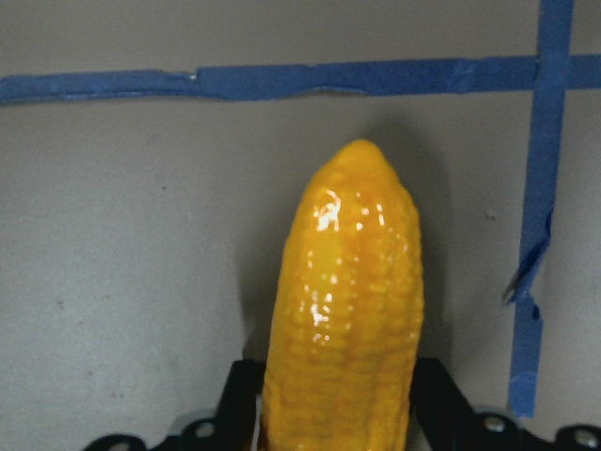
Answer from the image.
Prompt: Relative to the camera, is the spot at pixel <155, 90> farther off than the corn at <344, 311>?
Response: yes

Prompt: Report the depth value at the spot at pixel <295, 402>. No need to be exact. Write numbers in words.
Response: eleven centimetres

Prompt: What distance is the spot at pixel <23, 280> from the camera at? No need to be exact. Write numbers in words.
Response: fourteen centimetres

Prompt: how far away is the spot at pixel <93, 283> from the camera in this shot
No need to be exact. Write numbers in words.
Response: fourteen centimetres

Prompt: Could you estimate how far the spot at pixel <59, 146> is from the camera? No need to be exact. Write numbers in words.
Response: thirteen centimetres

Prompt: Check whether the spot at pixel <322, 261> lies at a greater depth than the spot at pixel <514, 394>.
Response: no

